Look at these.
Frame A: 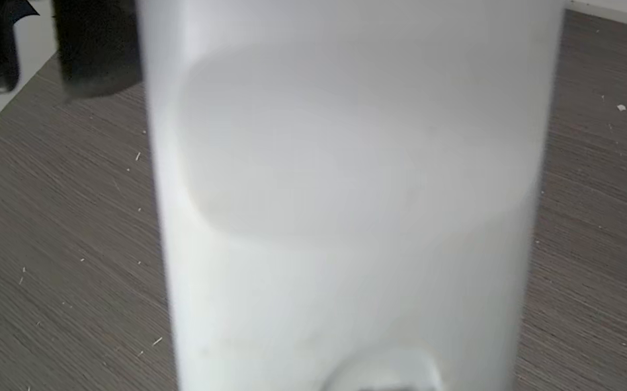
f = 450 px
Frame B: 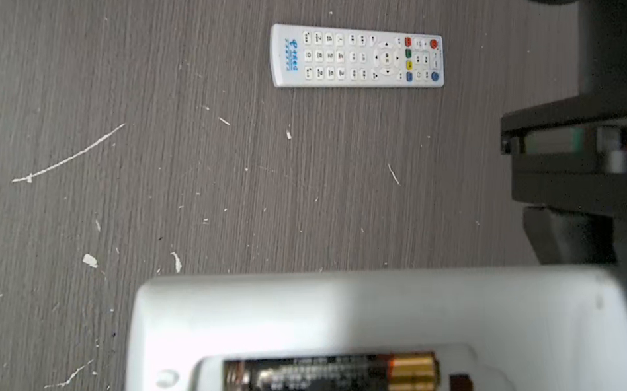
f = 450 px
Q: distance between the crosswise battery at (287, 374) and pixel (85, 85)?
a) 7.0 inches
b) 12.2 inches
b
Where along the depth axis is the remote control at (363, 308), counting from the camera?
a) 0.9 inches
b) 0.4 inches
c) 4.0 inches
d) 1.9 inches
c
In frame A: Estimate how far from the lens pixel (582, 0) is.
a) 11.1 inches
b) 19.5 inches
b
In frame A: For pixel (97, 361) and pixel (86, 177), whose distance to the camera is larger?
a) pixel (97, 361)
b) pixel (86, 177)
b
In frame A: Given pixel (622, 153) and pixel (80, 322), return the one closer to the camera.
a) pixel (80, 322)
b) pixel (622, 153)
b
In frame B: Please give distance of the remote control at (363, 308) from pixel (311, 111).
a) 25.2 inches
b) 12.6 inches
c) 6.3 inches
b
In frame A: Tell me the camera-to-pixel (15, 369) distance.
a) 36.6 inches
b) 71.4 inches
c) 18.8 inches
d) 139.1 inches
c
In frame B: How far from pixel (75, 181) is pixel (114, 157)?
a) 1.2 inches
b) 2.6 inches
a
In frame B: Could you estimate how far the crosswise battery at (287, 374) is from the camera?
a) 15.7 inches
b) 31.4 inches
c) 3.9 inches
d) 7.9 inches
c
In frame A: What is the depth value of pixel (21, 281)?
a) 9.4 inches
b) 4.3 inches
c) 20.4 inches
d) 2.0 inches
c
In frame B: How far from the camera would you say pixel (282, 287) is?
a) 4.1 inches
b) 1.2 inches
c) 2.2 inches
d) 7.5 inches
a
